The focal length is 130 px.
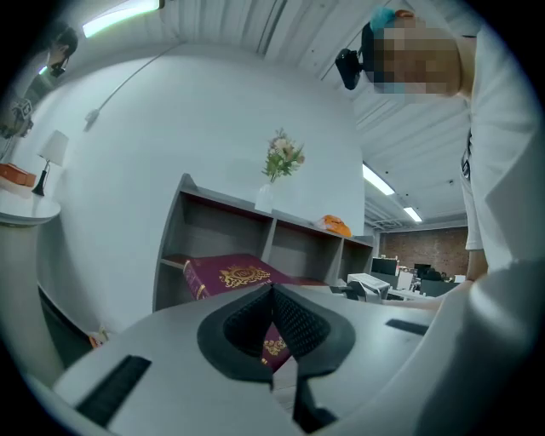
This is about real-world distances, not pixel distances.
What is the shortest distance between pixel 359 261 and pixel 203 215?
0.823 meters

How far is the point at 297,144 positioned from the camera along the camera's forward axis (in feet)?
2.197

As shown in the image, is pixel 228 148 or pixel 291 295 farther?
pixel 228 148

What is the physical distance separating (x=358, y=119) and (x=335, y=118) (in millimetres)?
937

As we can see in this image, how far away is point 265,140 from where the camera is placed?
603 millimetres

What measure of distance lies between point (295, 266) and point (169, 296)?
53.0 cm

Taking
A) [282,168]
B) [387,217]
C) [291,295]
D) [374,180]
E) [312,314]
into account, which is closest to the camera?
[312,314]

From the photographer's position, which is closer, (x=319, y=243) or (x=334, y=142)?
(x=319, y=243)

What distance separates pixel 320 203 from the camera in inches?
26.08

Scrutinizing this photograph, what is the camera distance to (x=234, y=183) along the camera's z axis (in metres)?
0.525

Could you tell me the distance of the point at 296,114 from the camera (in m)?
0.714

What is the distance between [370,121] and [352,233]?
5.688ft

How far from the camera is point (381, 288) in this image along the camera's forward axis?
0.579ft

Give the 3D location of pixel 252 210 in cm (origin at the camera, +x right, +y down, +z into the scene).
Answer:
(-6.6, -2.5, 39.7)

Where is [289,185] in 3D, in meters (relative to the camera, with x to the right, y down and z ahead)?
(0.079, -0.163, 0.611)

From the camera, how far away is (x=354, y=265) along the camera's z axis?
0.658 m

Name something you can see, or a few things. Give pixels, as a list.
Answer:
- book [235,275]

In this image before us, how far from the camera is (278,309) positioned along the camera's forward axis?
9.4cm
